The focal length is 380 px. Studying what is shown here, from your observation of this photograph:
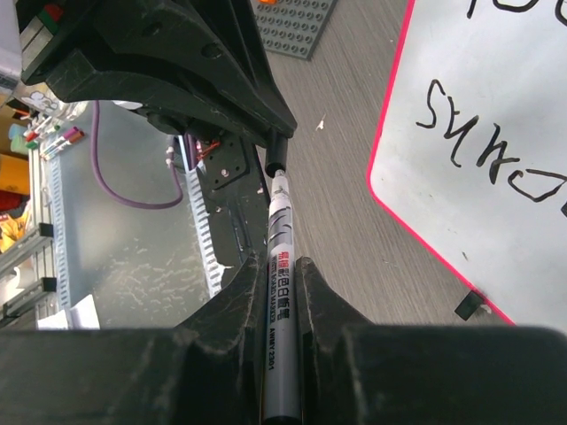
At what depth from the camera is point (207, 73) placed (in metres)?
0.16

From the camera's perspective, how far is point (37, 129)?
88.2 cm

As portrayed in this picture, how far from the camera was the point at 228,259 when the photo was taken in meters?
0.53

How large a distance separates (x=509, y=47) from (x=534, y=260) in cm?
14.9

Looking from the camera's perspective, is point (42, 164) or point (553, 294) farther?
point (42, 164)

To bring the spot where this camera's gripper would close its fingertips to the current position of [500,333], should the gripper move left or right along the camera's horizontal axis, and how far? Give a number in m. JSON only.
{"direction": "right", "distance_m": 0.020}

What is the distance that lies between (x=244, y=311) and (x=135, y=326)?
0.58 meters

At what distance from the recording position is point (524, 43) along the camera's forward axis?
22.2cm

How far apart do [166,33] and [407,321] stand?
352 millimetres

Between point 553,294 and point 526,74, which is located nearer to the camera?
point 526,74

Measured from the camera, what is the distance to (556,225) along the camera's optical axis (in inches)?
9.73

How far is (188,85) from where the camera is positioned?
16.8 cm

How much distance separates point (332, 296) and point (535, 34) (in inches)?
8.40

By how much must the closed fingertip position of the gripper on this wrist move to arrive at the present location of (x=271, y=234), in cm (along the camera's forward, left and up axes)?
(0.3, 0.4, 1.1)

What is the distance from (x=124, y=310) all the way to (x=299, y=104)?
0.43 metres

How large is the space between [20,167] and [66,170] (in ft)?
6.84

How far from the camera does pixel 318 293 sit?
0.10 meters

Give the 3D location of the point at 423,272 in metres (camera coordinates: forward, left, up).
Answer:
(0.388, -0.143, -0.061)

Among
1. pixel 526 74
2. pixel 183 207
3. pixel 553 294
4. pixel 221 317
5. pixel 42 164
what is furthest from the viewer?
pixel 42 164

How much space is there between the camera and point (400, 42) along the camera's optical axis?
0.30 m

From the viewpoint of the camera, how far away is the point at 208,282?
1.762ft

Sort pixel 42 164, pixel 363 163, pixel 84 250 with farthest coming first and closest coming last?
pixel 42 164, pixel 84 250, pixel 363 163

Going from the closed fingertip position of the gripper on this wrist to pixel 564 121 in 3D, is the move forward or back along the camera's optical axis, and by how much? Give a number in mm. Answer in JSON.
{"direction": "forward", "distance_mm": 70}

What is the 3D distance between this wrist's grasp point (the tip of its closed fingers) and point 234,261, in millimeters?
378

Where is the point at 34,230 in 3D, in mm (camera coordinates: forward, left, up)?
(784, 506, -37)

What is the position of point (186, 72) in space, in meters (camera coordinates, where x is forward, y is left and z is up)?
(0.164, 0.041, 0.060)

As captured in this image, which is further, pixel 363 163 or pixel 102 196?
pixel 102 196
